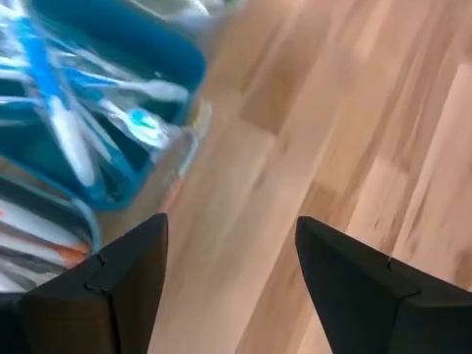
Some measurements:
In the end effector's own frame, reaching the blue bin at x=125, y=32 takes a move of 0.07 m to the left, 0.08 m up and 0.15 m forward.
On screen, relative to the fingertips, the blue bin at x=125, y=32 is higher.
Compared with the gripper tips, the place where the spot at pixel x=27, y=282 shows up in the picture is lower.
